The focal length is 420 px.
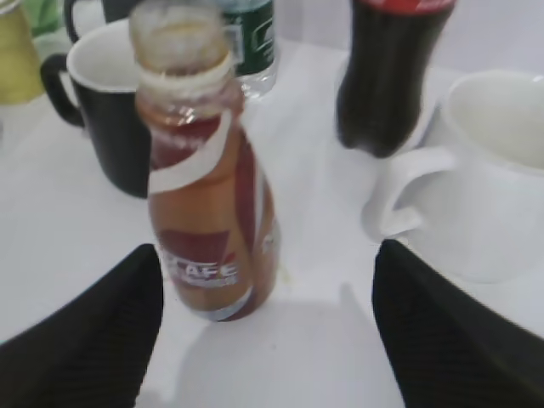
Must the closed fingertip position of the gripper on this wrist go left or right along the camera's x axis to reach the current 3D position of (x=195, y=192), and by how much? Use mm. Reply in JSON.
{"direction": "left", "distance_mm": 27}

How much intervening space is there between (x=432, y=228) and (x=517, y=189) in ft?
0.17

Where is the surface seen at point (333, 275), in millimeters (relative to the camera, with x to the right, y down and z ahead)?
(34, 49, 236)

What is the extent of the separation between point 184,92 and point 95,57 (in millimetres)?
172

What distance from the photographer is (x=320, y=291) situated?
0.755 ft

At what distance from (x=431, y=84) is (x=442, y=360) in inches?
13.21

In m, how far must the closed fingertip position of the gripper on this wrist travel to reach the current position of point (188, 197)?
0.05

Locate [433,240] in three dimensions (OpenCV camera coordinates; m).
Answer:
(0.088, 0.029, 0.230)

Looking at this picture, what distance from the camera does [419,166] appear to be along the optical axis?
200 mm

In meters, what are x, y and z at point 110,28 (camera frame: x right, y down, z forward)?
(-0.106, -0.105, 0.275)

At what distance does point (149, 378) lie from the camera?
201mm

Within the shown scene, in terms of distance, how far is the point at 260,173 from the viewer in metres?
0.17

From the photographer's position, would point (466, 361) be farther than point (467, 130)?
No

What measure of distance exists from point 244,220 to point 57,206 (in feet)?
0.55

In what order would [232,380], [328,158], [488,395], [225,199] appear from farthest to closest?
[328,158], [232,380], [225,199], [488,395]

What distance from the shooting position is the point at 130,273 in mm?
99

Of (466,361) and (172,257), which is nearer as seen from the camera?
(466,361)

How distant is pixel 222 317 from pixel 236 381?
1.18 inches

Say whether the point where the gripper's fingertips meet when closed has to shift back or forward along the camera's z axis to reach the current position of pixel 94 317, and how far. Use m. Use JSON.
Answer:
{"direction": "back", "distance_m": 0.039}

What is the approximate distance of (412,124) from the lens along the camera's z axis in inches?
11.40

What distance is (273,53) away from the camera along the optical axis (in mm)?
352

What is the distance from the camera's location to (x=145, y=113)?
13.7 cm

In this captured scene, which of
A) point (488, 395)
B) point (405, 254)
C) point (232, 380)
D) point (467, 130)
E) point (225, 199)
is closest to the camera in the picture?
point (488, 395)

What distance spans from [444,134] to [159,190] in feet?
0.45

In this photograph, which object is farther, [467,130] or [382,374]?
[467,130]

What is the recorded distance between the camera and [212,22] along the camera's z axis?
132 mm

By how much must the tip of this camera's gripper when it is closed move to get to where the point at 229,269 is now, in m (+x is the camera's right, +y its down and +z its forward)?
(-0.017, 0.009, 0.056)
